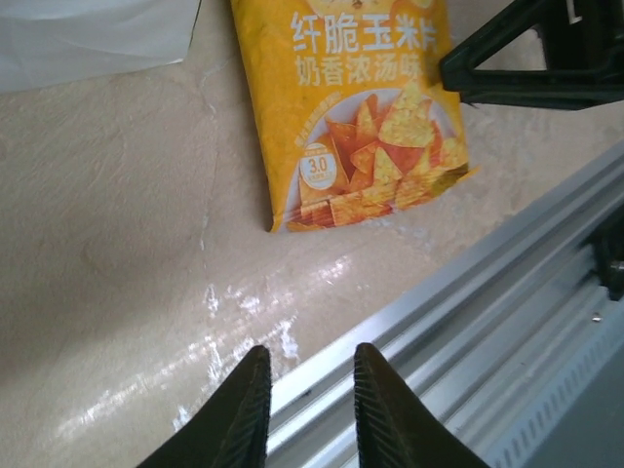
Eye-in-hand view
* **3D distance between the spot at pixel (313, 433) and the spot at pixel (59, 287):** 13.6 cm
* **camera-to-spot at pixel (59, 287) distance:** 13.6 cm
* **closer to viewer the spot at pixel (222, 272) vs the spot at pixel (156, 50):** the spot at pixel (156, 50)
